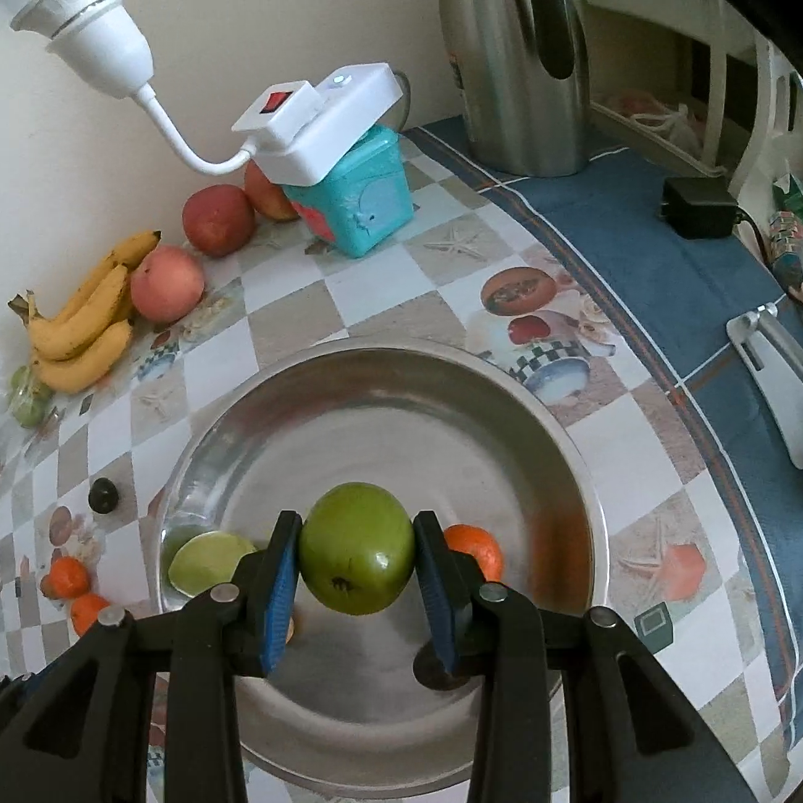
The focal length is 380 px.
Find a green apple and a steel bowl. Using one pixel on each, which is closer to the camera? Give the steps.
Green apple: at (356, 550), depth ≈ 10.0 cm
Steel bowl: at (422, 419), depth ≈ 20.5 cm
Compare the depths: 10.0 < 20.5
Closer: green apple
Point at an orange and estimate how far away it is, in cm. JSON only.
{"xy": [470, 539], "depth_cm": 15.0}
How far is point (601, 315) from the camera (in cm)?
19.0
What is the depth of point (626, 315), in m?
0.19
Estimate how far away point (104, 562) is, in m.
0.25
